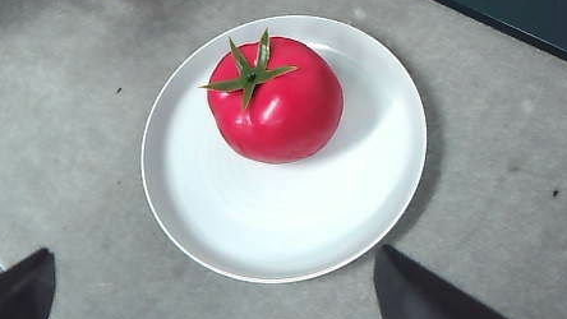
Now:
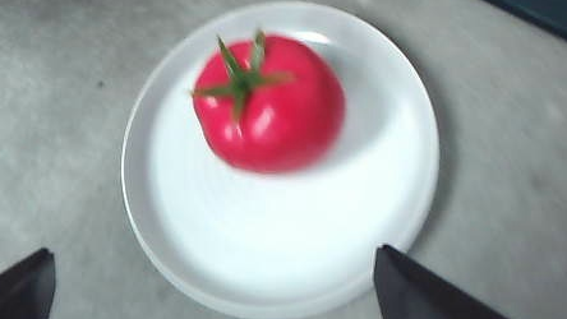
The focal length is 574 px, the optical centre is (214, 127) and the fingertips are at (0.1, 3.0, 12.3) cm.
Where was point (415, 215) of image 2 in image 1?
[409, 193]
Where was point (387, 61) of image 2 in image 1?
[381, 64]
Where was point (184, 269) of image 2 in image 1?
[198, 248]
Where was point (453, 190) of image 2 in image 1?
[441, 175]
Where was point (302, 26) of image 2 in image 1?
[304, 35]
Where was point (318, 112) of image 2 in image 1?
[319, 102]
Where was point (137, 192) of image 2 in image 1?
[155, 182]
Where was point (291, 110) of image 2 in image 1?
[296, 98]
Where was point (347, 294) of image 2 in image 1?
[349, 265]
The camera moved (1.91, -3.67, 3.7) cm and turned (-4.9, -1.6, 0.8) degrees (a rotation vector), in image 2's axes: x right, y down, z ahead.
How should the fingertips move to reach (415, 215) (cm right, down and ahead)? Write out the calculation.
Match in image 1: (409, 193)
Lens distortion: small
Without the rotation = (409, 193) rotated by (4.9, 1.6, -0.8) degrees = (426, 141)
Parallax in y = 141 - 215 = -74 px
Pixels from centre = 141 - 127 = 14 px
Depth = (focal length * move down - pixels from centre * move ahead) / parallax = (574 * (-3.67) - 14 * 3.7) / (-74) = (-2106.58 - 51.8) / (-74) = -2158.38 / (-74) = 29.2 cm
Right of the camera = (x - centre x) * depth / focal length = (415 - 214) * 29.2 / 574 = 10.2 cm
Down from the camera = (y - centre y) * depth / focal length = (215 - 127) * 29.2 / 574 = 4.5 cm
From the fingertips = (right, down, depth) - fingertips = (10.2, 4.5, 29.2) - (0.1, 3.0, 12.3) = (10.1, 1.5, 16.9) cm
Between the fingers? no
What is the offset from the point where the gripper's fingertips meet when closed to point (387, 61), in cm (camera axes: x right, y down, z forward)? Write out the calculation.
Match in image 1: (381, 64)
Lens distortion: small
Without the rotation = (381, 64) rotated by (4.9, 1.6, -0.8) degrees = (400, 10)
Parallax in y = 10 - 61 = -51 px
Pixels from centre = 10 - 127 = -117 px
Depth = (focal length * move down - pixels from centre * move ahead) / parallax = (574 * (-3.67) - (-117) * 3.7) / (-51) = (-2106.58 - (-432.9)) / (-51) = -1673.68 / (-51) = 32.8 cm
Right of the camera = (x - centre x) * depth / focal length = (387 - 214) * 32.8 / 574 = 9.9 cm
Down from the camera = (y - centre y) * depth / focal length = (61 - 127) * 32.8 / 574 = -3.8 cm
From the fingertips = (right, down, depth) - fingertips = (9.9, -3.8, 32.8) - (0.1, 3.0, 12.3) = (9.8, -6.8, 20.5) cm
Between the fingers? no
